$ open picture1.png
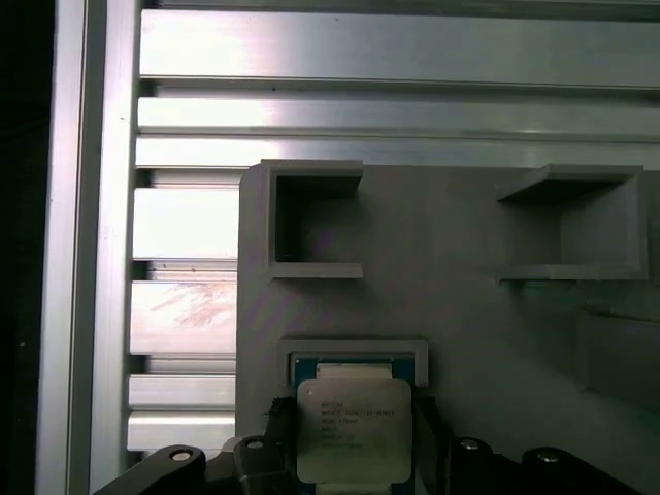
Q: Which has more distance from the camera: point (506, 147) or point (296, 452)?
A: Point (506, 147) sits farther back.
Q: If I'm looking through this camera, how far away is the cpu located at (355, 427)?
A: It's roughly 14.8 cm from the lens.
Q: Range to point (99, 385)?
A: Approximately 17.1 cm.
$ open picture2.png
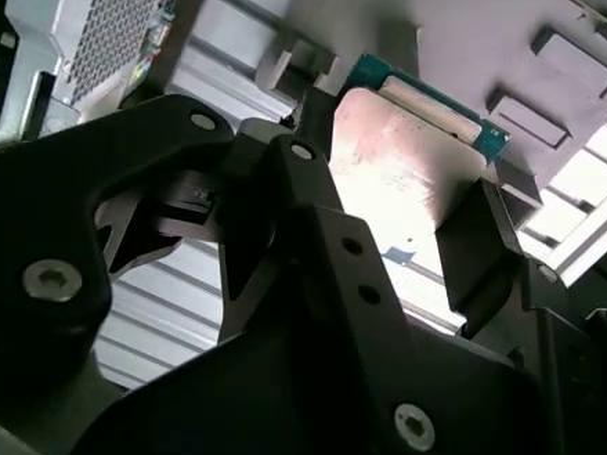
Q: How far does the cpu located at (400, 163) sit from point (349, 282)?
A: It comes to 7.8 cm.
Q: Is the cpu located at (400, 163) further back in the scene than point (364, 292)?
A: Yes.
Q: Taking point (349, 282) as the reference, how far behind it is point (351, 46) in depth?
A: Depth difference is 26.4 cm.
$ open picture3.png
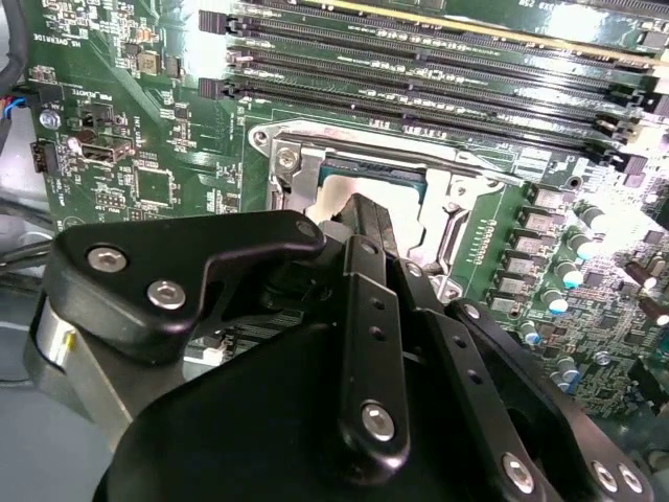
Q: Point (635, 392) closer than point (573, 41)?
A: No.
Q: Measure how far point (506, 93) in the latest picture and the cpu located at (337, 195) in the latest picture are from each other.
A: That's roughly 7.2 cm.
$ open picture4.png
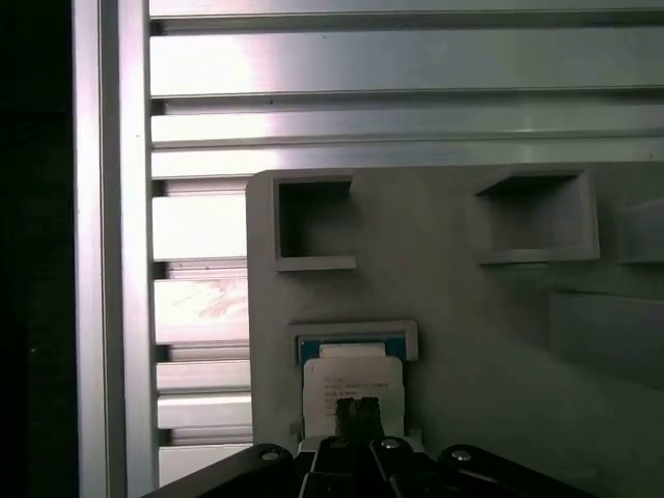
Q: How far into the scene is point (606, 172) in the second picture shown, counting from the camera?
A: I'd estimate 37.6 cm.
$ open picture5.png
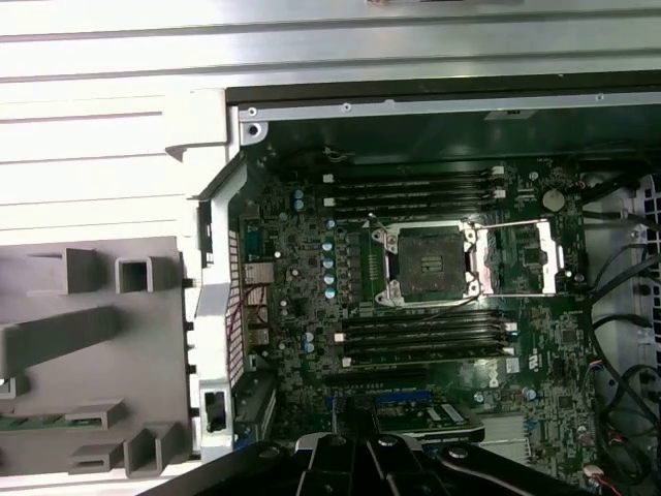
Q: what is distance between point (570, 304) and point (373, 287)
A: Looks like 18.0 cm.
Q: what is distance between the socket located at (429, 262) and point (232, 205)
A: ~19.6 cm
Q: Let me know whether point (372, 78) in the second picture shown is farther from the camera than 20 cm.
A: No.
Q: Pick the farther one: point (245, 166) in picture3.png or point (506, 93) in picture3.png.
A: Point (245, 166) in picture3.png is deeper.
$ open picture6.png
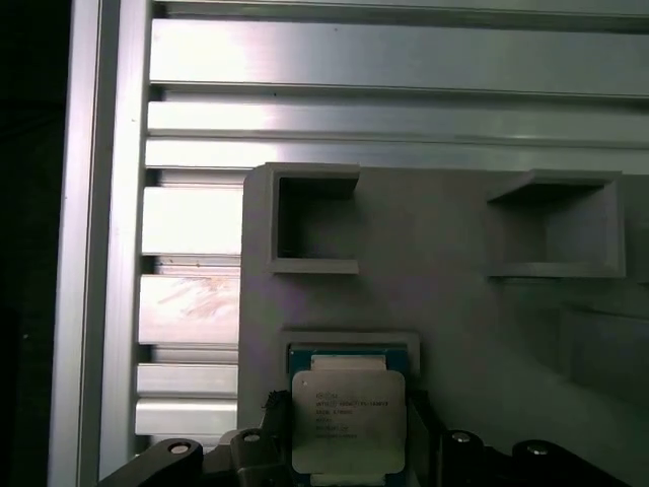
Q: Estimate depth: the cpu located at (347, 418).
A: I'd say 14.9 cm.
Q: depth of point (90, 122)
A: Roughly 18.2 cm.
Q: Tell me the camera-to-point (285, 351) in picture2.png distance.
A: I'd estimate 7.8 cm.
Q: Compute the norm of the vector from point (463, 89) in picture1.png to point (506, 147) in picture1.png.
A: roughly 3.3 cm
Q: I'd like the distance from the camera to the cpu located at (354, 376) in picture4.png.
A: Around 17.5 cm.
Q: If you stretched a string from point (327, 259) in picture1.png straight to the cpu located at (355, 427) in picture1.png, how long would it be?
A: 6.5 cm
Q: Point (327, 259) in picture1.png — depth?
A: It's about 17.0 cm away.
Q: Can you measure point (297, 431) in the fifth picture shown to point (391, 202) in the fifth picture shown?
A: About 21.6 cm.
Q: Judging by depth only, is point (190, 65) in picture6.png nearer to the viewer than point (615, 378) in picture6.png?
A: No.
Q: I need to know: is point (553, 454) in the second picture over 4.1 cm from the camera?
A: Yes.
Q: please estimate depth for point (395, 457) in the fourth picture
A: It's roughly 10.9 cm from the lens.
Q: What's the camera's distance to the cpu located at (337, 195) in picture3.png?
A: Maybe 16.8 cm.
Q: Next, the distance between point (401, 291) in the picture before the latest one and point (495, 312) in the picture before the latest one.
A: 8.6 cm
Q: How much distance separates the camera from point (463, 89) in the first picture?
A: Its depth is about 18.2 cm.
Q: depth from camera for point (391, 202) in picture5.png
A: Point (391, 202) in picture5.png sits about 36.4 cm away.
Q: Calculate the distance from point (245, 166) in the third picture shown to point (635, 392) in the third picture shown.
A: Somewhere around 22.5 cm.
